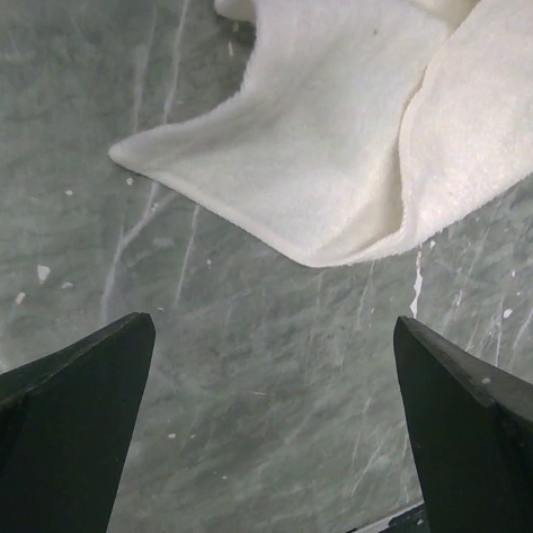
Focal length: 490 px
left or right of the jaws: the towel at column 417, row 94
right
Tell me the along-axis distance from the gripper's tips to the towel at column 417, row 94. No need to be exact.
0.14 metres
